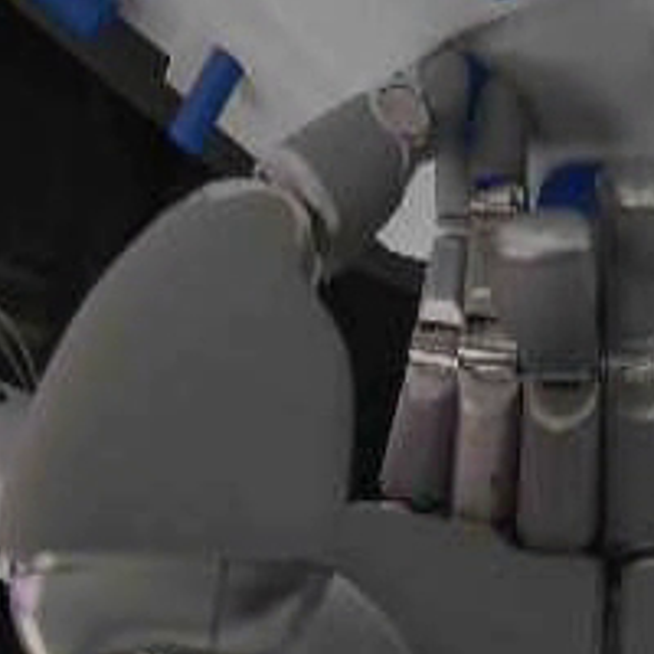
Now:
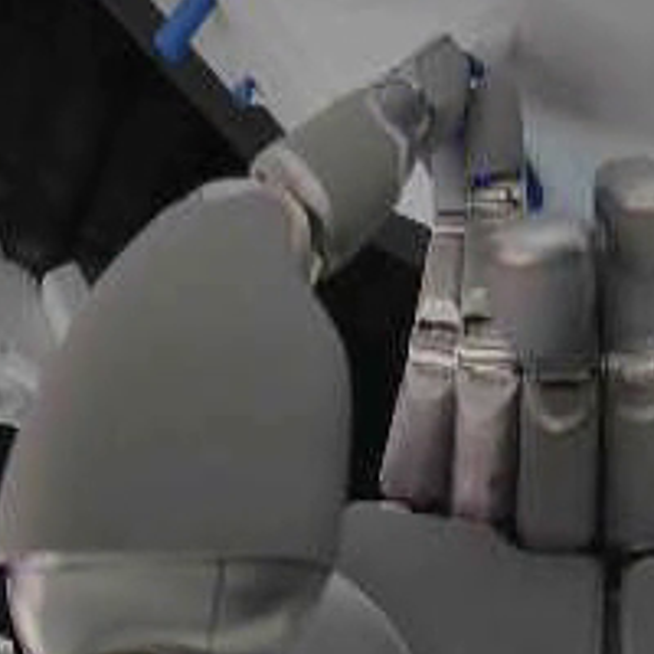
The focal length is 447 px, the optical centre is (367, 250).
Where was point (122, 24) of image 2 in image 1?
[147, 117]
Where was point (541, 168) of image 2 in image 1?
out of view
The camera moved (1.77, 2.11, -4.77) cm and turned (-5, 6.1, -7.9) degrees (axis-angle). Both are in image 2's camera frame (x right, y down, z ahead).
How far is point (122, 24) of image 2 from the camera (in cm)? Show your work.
Match in image 1: (147, 117)
Lens distortion: too large to triangulate
Depth: about 57.5 cm
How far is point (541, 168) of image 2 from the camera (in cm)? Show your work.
Match in image 1: out of view, so can't triangulate
Depth: about 16.2 cm
